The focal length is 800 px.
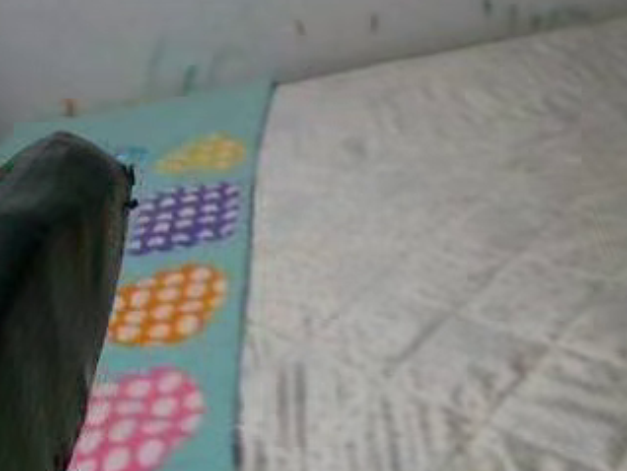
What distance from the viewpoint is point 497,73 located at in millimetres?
1132

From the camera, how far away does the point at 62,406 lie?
8.1 centimetres

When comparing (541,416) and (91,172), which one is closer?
(91,172)

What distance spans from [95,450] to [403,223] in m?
0.373

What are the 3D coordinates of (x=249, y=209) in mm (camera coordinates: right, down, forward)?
(-74, -31, 939)

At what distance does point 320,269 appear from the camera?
81.2 centimetres

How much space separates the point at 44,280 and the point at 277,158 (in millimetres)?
972

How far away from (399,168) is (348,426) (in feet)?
1.317

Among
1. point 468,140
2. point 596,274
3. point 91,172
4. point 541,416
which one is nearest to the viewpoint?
point 91,172

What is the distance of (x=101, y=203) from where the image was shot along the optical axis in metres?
0.089

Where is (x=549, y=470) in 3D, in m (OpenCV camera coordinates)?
(0.157, 0.155, 0.552)

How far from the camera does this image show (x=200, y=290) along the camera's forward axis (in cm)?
82.0

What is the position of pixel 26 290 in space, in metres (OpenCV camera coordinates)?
(-0.024, 0.005, 0.069)

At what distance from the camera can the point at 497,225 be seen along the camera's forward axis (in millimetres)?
807

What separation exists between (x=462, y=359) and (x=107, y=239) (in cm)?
59.3

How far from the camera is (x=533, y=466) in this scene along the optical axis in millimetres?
558

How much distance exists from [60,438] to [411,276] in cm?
69.4

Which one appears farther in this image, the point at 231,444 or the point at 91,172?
the point at 231,444

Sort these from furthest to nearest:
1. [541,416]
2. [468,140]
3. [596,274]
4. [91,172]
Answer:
[468,140] > [596,274] > [541,416] > [91,172]

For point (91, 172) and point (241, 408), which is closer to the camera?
point (91, 172)

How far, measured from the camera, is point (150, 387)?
2.349 ft

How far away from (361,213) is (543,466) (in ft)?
1.265

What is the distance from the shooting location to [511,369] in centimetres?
63.6
